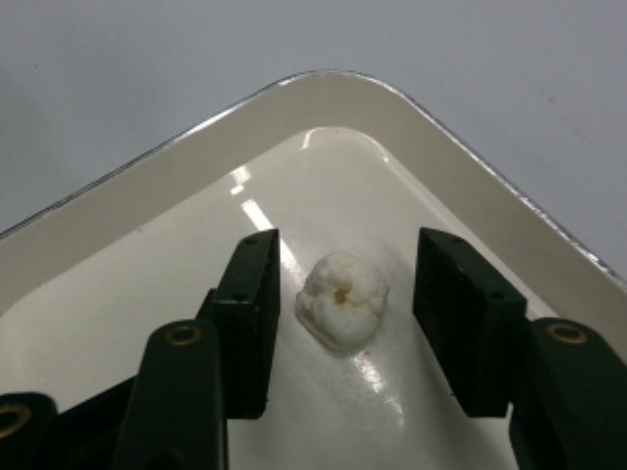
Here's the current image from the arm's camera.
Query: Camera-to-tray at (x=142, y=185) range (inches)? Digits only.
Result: 4.8
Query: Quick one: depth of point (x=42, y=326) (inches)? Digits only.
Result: 4.6
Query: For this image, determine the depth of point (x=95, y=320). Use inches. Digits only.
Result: 4.6
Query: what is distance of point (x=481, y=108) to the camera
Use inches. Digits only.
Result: 5.8
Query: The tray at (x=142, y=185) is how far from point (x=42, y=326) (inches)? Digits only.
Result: 1.9
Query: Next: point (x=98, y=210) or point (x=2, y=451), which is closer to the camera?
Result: point (x=2, y=451)
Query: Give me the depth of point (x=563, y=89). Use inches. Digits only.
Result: 5.9
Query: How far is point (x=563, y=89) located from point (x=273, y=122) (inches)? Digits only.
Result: 4.1
